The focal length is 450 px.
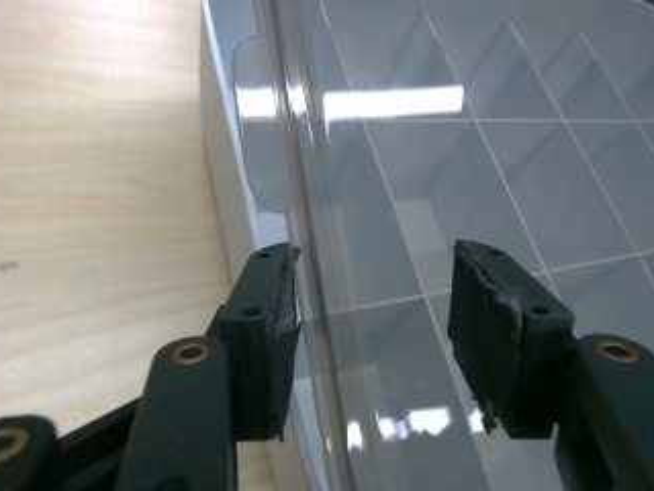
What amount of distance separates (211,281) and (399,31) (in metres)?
0.146

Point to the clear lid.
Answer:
[522, 154]

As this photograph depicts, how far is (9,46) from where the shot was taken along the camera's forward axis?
0.215m

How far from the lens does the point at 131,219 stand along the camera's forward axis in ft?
0.649

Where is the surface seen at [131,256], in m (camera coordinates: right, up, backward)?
(-0.083, -0.005, -0.191)

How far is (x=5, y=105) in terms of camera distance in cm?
20.2

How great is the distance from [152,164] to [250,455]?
137 mm

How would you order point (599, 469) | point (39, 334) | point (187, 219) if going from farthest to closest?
point (187, 219) → point (39, 334) → point (599, 469)

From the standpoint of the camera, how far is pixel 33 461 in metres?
0.051

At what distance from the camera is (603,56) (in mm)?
261

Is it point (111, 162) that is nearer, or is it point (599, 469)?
point (599, 469)

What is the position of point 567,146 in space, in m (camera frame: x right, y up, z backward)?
(0.124, 0.051, -0.224)

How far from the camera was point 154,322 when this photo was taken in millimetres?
183

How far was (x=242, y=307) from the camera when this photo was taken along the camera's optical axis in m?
0.076

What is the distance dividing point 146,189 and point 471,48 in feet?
0.574

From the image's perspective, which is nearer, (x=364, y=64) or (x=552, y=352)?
(x=552, y=352)

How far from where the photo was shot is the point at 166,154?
21.7 centimetres

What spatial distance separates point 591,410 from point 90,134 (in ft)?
0.729
